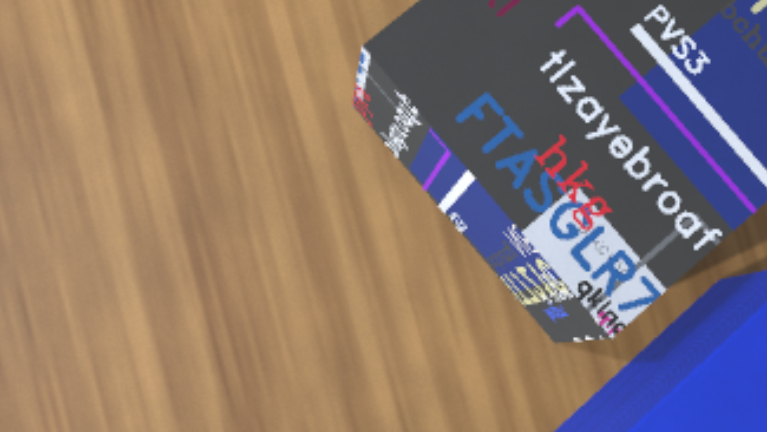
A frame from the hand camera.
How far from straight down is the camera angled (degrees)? Approximately 10°
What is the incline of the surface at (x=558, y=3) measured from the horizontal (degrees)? Approximately 0°
